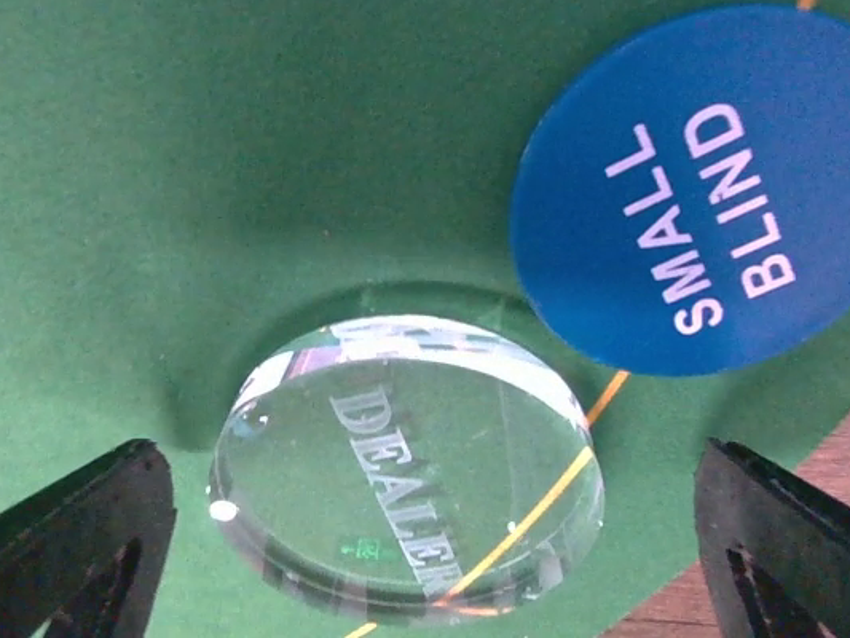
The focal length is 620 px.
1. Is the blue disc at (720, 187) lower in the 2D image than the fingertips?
no
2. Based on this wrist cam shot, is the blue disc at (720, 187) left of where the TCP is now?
no
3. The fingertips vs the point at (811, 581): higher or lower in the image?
higher
